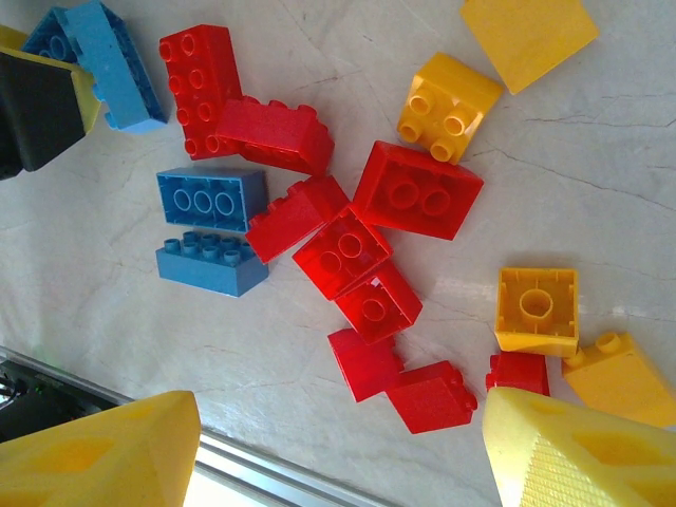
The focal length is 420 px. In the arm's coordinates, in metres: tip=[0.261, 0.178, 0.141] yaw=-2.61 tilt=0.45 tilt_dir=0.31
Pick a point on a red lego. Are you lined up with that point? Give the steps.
Red lego: pixel (412, 192)
Going straight down, the gripper lands at: (451, 239)
Offset right in the picture: about -0.016 m
Offset up in the picture: about 0.027 m
Picture right, in the arm's axes = (cos(yaw), sin(yaw)) = (cos(-2.61), sin(-2.61)) = (-0.862, -0.507)
Picture up, in the arm's axes = (-sin(yaw), cos(yaw)) = (0.507, -0.862)
Move = offset right * picture right + offset up * picture up = -0.016 * (-0.862, -0.507) + 0.027 * (0.507, -0.862) = (0.027, -0.015) m
New position = tip + move = (0.261, 0.178) + (0.027, -0.015) = (0.288, 0.163) m
Length of the move = sqrt(0.027^2 + (-0.015)^2) = 0.031 m
Lined up (within 0.02 m)? 0.031 >= 0.02, so no
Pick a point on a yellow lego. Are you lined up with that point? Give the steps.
Yellow lego: pixel (449, 100)
Going straight down, the gripper lands at: (451, 239)
Offset right in the picture: about -0.001 m
Offset up in the picture: about 0.065 m
Picture right, in the arm's axes = (cos(yaw), sin(yaw)) = (cos(-2.61), sin(-2.61)) = (-0.862, -0.507)
Picture up, in the arm's axes = (-sin(yaw), cos(yaw)) = (0.507, -0.862)
Move = offset right * picture right + offset up * picture up = -0.001 * (-0.862, -0.507) + 0.065 * (0.507, -0.862) = (0.034, -0.056) m
New position = tip + move = (0.261, 0.178) + (0.034, -0.056) = (0.295, 0.122) m
Length of the move = sqrt(0.034^2 + (-0.056)^2) = 0.066 m
Lined up (within 0.02 m)? 0.066 >= 0.02, so no
